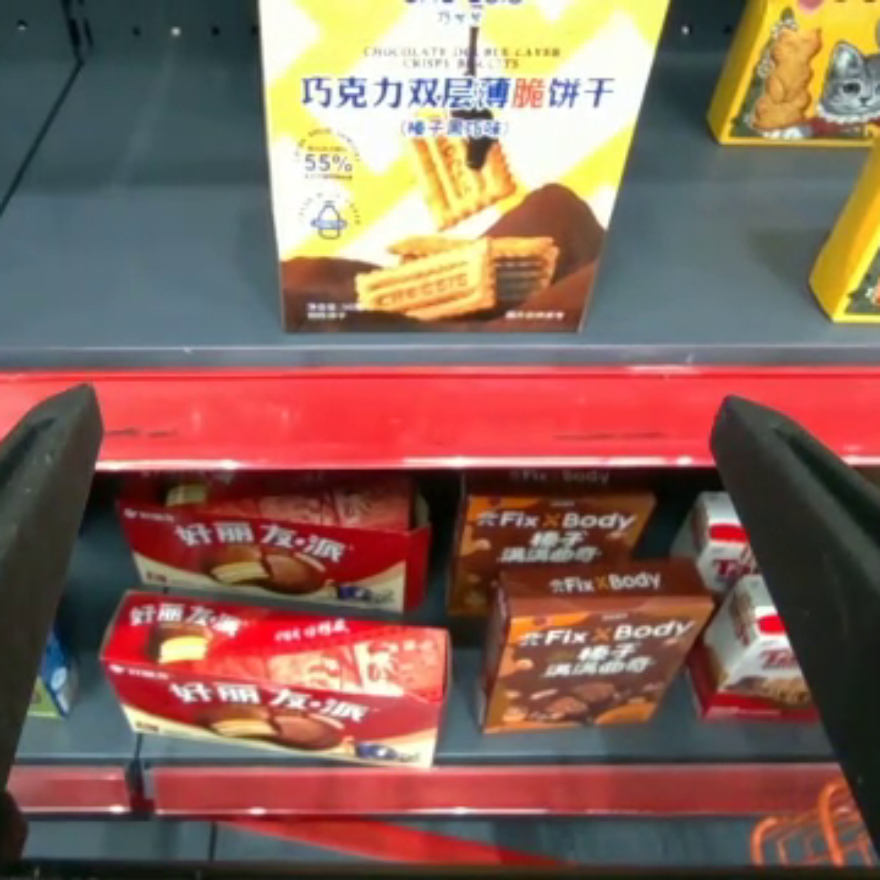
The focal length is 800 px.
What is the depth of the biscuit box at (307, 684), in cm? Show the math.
Real size ≈ 22.4 cm
Edge pixels: (100, 658), (442, 701)
Apparent size = √((442 − 100)² + (701 − 658)²) = 345 px
Depth = focal length × real size / apparent size = 800 × 22.4 / 345 = 51.9 cm
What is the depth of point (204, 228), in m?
0.33
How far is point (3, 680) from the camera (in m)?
0.08
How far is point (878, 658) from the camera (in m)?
0.08
